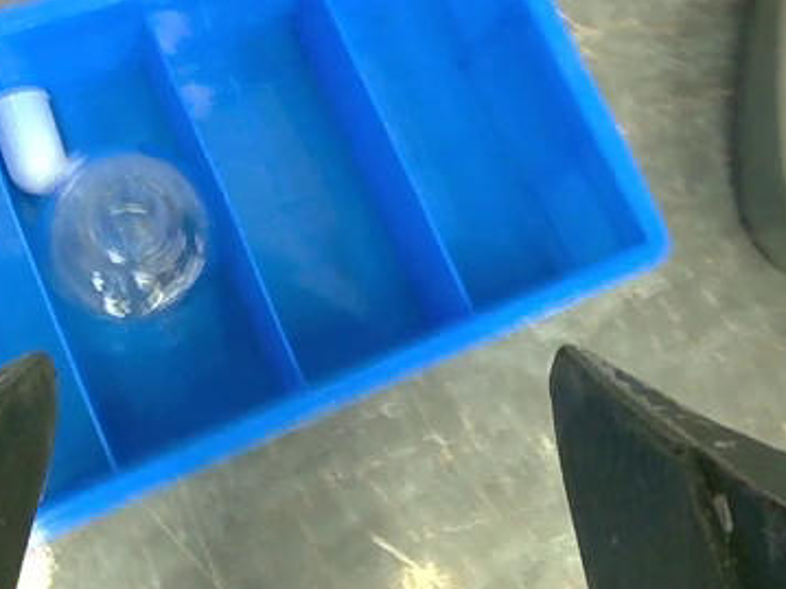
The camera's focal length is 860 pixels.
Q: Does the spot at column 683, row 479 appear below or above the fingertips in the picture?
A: Below
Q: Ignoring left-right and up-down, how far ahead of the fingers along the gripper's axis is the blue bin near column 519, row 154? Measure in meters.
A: Roughly 0.247 meters
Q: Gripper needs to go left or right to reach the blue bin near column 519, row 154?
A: Right
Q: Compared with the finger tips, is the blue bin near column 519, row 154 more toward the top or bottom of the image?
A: Top
